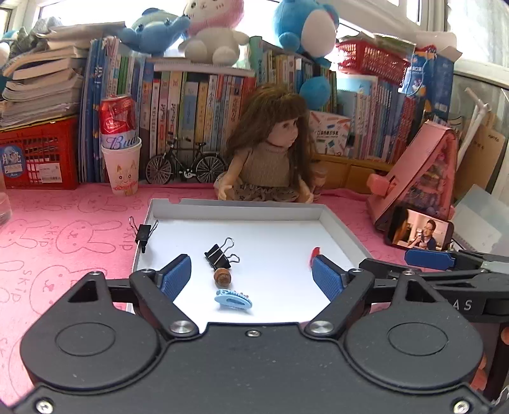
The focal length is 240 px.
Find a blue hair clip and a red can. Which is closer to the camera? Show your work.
Blue hair clip: at (225, 296), depth ≈ 22.8 cm
Red can: at (117, 112), depth ≈ 32.1 cm
Comparison: 22.8 < 32.1
Closer: blue hair clip
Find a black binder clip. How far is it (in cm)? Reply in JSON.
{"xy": [216, 256], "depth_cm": 28.8}
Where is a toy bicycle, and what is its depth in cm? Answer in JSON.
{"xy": [207, 166], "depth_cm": 49.0}
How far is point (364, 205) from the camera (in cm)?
54.0
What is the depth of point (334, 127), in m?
0.519
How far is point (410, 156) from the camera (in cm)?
41.3
